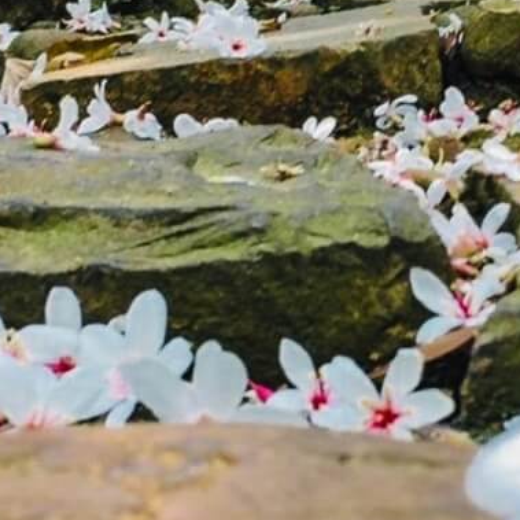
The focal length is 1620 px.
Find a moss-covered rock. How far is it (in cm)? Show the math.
Location: (275, 76)
Opposite edges: (24, 96), (439, 55)
Size in the image = sqrt((439 - 24)^2 + (96 - 55)^2) = 417 px
Actual size: about 34.6 cm
Distance from the camera = focal length * actual size / size in the image = 1620 * 34.6 / 417 = 134.4 cm
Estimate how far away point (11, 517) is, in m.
0.709
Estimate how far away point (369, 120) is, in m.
1.336
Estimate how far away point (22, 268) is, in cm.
96.0
